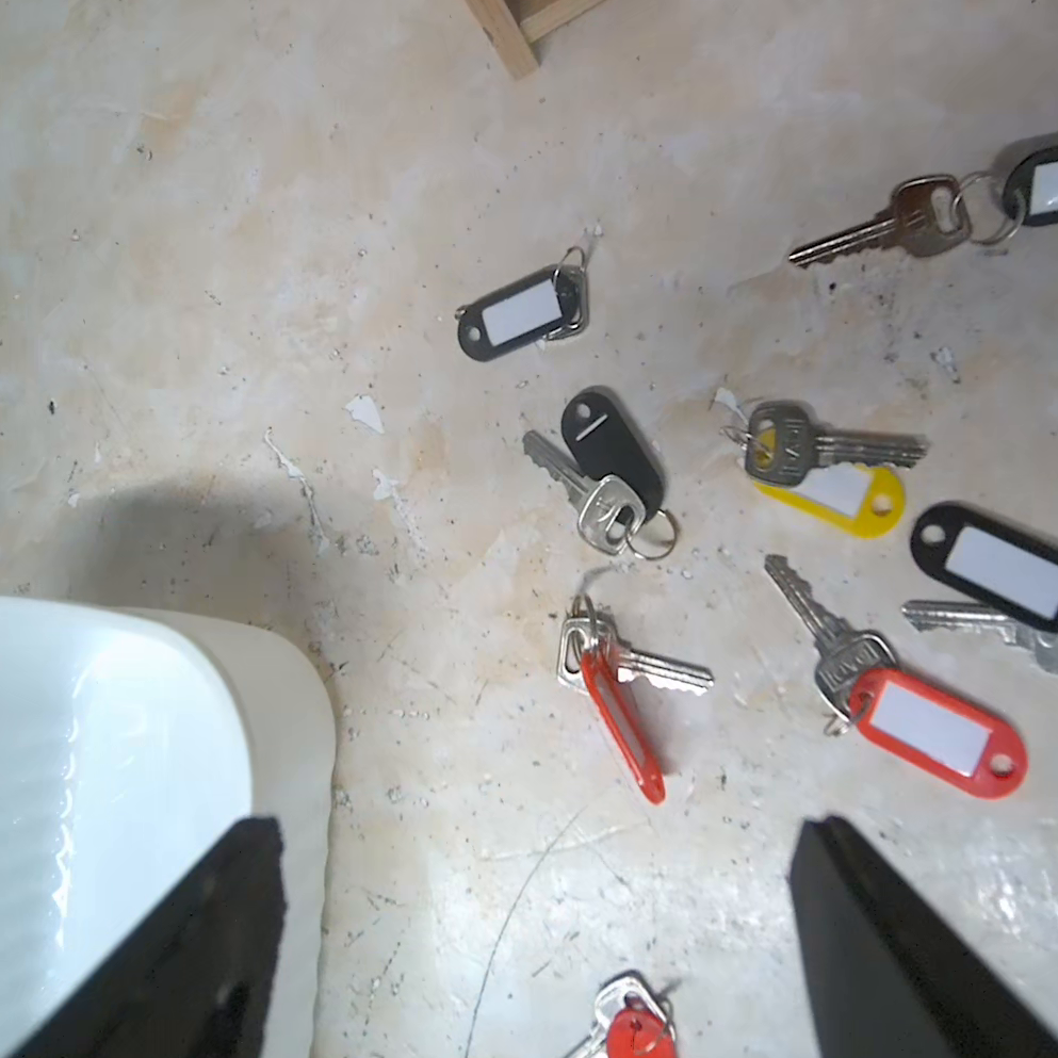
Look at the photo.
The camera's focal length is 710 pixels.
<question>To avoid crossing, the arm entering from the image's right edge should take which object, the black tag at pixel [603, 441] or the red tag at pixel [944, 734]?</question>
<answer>the red tag</answer>
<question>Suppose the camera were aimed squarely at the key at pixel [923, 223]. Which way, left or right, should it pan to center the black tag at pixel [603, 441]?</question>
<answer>left</answer>
